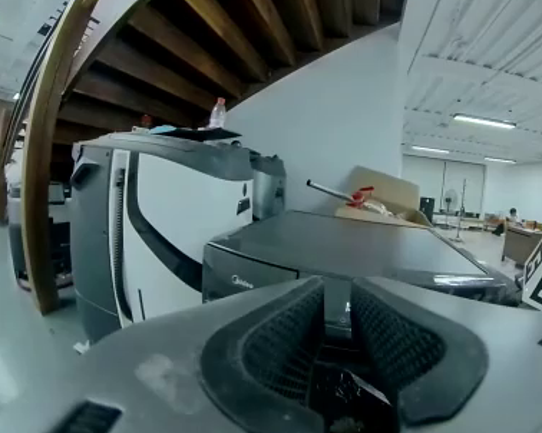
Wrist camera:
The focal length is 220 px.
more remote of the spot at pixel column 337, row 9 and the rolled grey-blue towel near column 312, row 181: Not in this picture.
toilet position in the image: Not visible.
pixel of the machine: column 341, row 245
